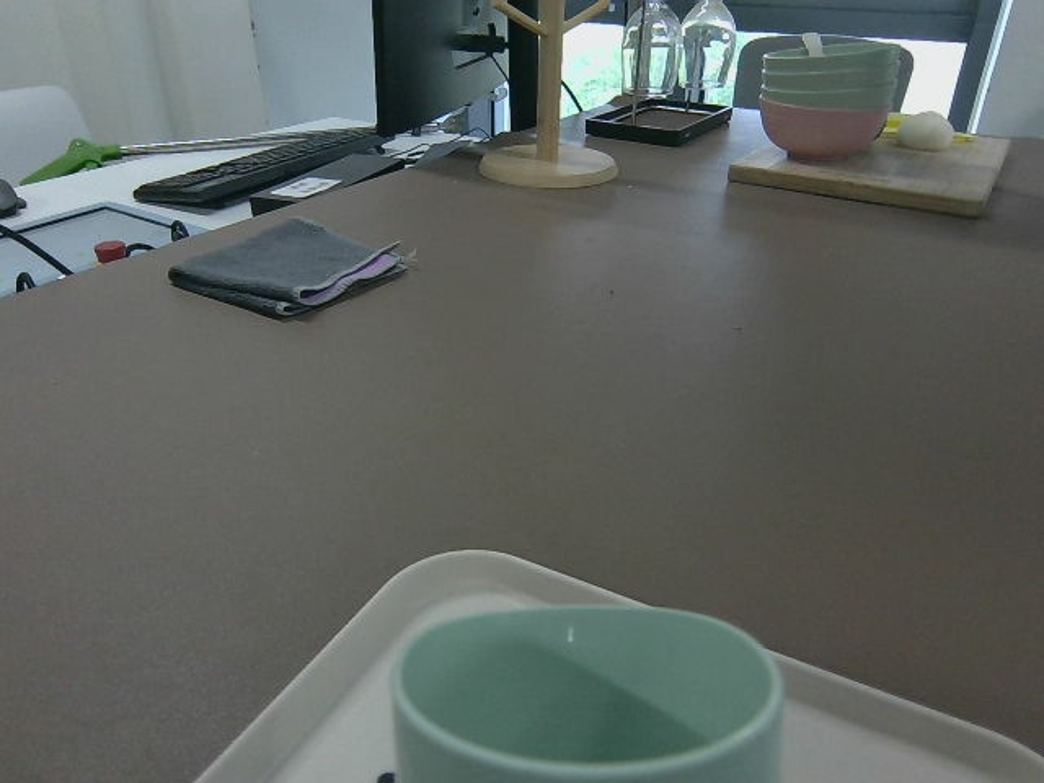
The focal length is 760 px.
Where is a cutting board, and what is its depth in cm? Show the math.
Location: (951, 180)
Endpoints: (729, 176), (995, 176)
Span in the image = 995 - 729 = 266 px
Physical span ≈ 25.9 cm
Depth = focal length · physical span / span in the image = 760 · 25.9 / 266 = 74.0 cm
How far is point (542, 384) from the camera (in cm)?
41.3
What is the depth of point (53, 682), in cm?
24.1
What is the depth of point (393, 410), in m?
0.388
